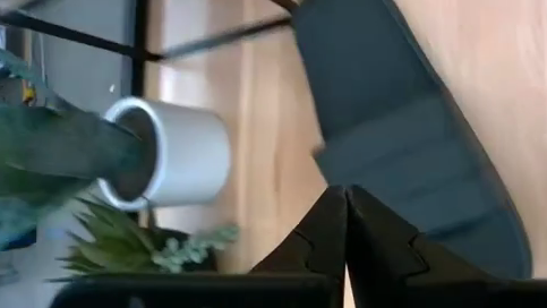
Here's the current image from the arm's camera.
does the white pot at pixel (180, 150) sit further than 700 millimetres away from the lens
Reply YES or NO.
NO.

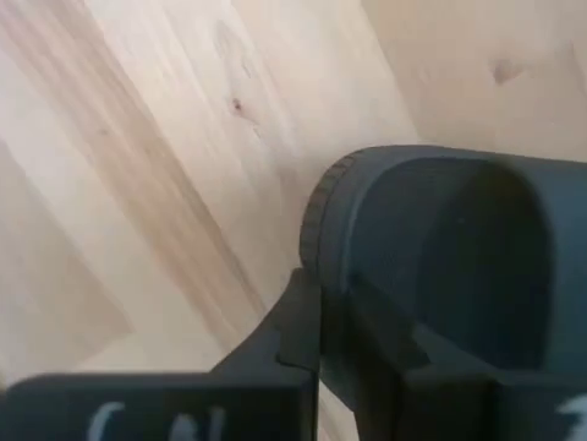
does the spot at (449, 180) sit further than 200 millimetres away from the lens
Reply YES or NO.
NO.

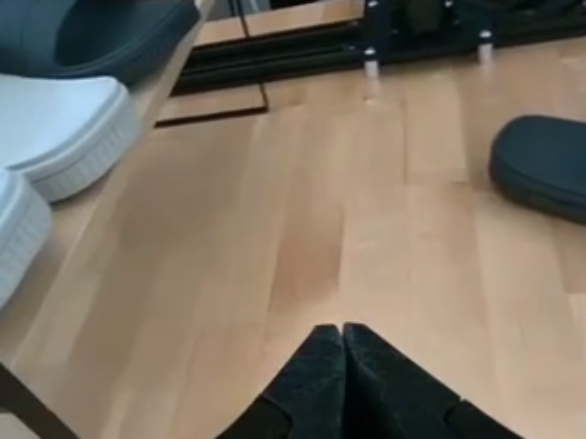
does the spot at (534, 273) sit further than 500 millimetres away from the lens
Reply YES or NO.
NO.

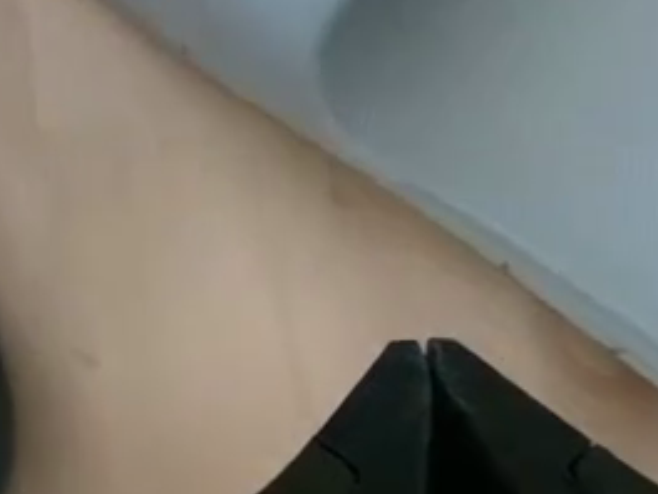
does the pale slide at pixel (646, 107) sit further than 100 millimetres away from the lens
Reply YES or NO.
YES.

